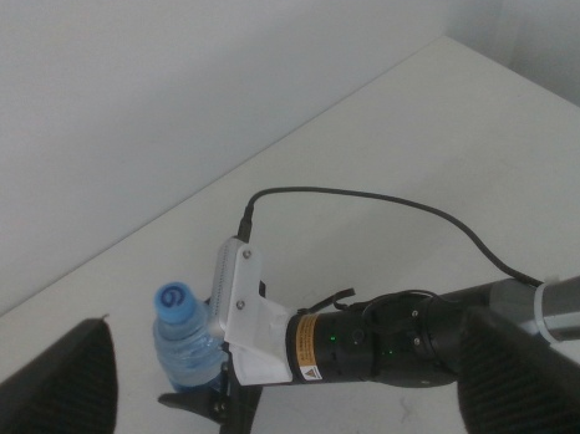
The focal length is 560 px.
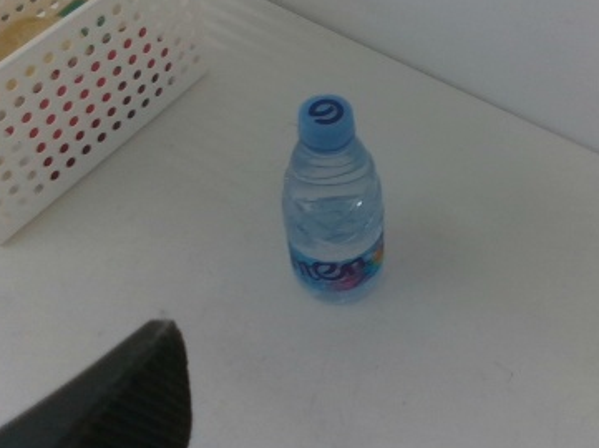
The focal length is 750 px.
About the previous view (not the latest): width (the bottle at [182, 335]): 45 millimeters
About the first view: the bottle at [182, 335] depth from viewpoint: 439 millimeters
